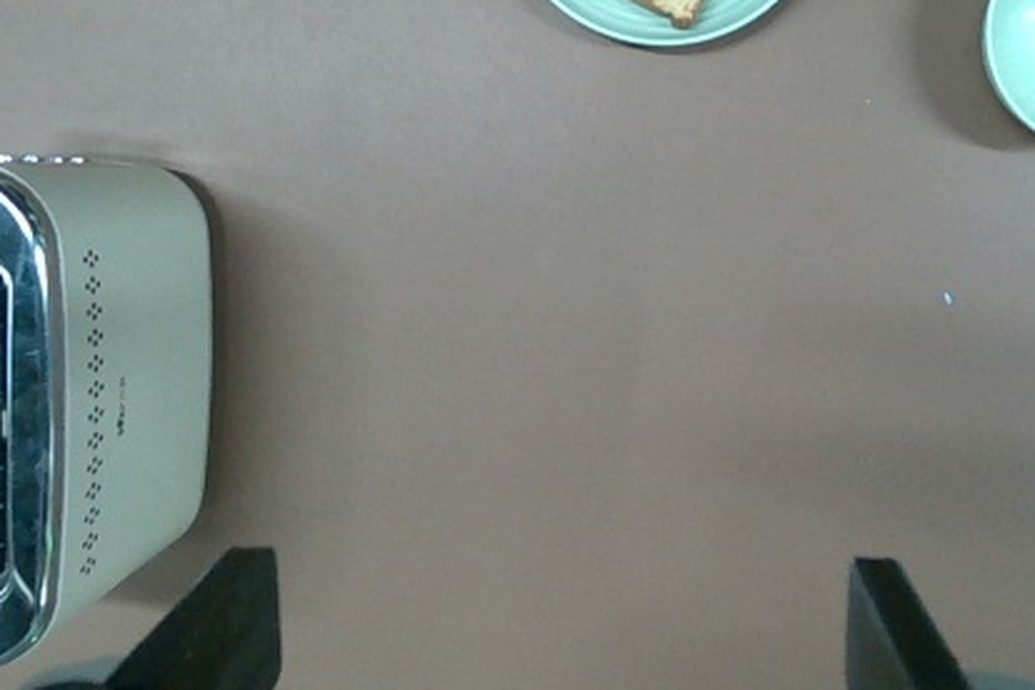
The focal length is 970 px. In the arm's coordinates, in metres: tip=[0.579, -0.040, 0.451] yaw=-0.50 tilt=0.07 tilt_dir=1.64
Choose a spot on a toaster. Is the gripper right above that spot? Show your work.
Toaster: pixel (18, 411)
Spot straight below the gripper: (638, 320)
Error right in the image ≈ -0.289 m
Error up in the image ≈ -0.019 m
Image right, in the arm's axes = (cos(yaw), sin(yaw)) = (cos(-0.50), sin(-0.50)) = (0.878, -0.479)
Image up, in the arm's axes = (-sin(yaw), cos(yaw)) = (0.479, 0.878)
Move = error right × image right + error up × image up = -0.289 × (0.878, -0.479) + (-0.019) × (0.479, 0.878) = (-0.263, 0.122) m
Goal = tip + move = (0.579, -0.040) + (-0.263, 0.122) = (0.316, 0.082) m
Length of the move = √((-0.263)² + 0.122²) = 0.290 m
Lined up (within 0.02 m)? 0.290 ≥ 0.02, so no
